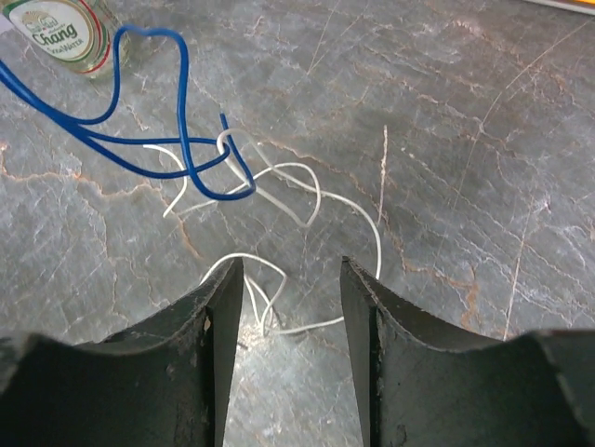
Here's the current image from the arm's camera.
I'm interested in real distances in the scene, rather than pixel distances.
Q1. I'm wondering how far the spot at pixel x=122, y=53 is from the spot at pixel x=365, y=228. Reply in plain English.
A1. About 26.4 centimeters.

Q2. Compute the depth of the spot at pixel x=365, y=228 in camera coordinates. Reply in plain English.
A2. 21.9 centimeters.

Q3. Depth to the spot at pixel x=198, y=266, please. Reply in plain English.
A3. The camera is 23.7 centimeters from the spot at pixel x=198, y=266.

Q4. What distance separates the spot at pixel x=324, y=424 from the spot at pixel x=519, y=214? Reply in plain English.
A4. My estimate is 15.5 centimeters.

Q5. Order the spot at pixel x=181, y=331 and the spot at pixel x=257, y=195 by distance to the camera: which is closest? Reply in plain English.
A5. Going with the spot at pixel x=181, y=331.

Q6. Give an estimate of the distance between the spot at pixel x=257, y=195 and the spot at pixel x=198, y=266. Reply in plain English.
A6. About 6.1 centimeters, straight-line.

